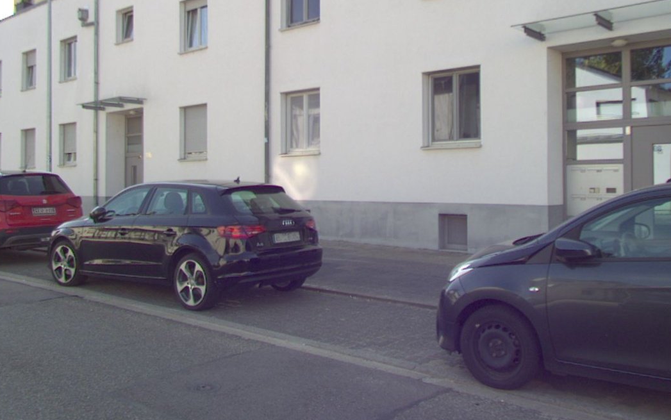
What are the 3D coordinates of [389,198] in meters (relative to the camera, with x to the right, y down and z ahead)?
(1.03, -0.22, 12.21)

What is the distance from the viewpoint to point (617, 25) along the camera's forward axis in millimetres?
9325

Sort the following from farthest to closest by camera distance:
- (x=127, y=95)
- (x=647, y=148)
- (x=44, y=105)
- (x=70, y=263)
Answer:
1. (x=44, y=105)
2. (x=127, y=95)
3. (x=647, y=148)
4. (x=70, y=263)

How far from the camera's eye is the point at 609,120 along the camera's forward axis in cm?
1005

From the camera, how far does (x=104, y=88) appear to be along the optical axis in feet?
62.6

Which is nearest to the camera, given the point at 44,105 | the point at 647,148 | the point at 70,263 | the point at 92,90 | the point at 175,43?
the point at 70,263

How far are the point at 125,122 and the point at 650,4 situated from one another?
49.9ft

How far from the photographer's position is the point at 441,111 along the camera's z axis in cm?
1246

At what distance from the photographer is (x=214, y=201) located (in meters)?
8.51

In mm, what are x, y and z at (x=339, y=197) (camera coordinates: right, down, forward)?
(94, -252, 13000)

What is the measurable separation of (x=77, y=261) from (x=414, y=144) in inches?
241

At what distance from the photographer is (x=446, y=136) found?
38.7ft

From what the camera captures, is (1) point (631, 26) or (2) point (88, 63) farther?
(2) point (88, 63)

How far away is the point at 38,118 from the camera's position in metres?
22.0

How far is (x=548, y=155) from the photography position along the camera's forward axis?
10.1 m

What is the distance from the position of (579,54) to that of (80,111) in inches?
608

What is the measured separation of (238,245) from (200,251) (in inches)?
16.3

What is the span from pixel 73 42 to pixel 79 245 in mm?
14651

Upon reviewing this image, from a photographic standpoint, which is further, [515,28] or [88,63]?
[88,63]

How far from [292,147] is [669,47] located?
7626mm

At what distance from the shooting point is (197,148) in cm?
1635

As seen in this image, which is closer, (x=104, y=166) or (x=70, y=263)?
(x=70, y=263)

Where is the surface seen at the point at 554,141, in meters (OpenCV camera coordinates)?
(3.53, -1.08, 10.27)
